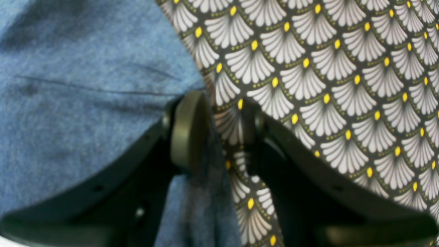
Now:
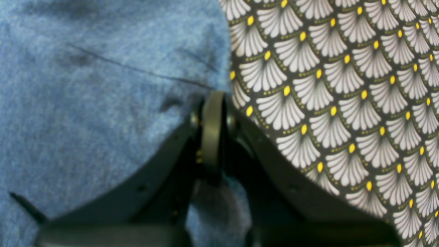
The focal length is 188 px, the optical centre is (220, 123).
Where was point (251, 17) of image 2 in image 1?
[198, 28]
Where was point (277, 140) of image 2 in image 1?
hidden
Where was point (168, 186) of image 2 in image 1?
on the gripper
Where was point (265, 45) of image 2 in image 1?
[217, 56]
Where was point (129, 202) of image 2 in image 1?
on the gripper
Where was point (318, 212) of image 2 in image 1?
on the gripper
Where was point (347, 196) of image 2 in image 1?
hidden
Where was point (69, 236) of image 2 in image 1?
on the gripper
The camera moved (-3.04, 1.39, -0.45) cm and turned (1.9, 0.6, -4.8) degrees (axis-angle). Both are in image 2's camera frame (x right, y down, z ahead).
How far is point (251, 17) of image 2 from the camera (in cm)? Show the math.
In image 1: (198, 28)
Lens distortion: small
Without the rotation = (198, 28) rotated by (-1.9, -0.6, 4.8) degrees = (204, 34)
Disparity in x = 204 − 251 = -47 px
Pixels from centre = 204 − 220 = -16 px
Depth = (focal length × move right − pixels from centre × move ahead) ÷ disparity = (188 × (-3.04) − (-16) × (-0.45)) ÷ (-47) = (-571.52 − 7.2) ÷ (-47) = -578.72 ÷ (-47) = 12.3 cm
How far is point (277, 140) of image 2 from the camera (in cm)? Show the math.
In image 1: hidden, so can't triangulate
Estimated depth ≈ 12.6 cm
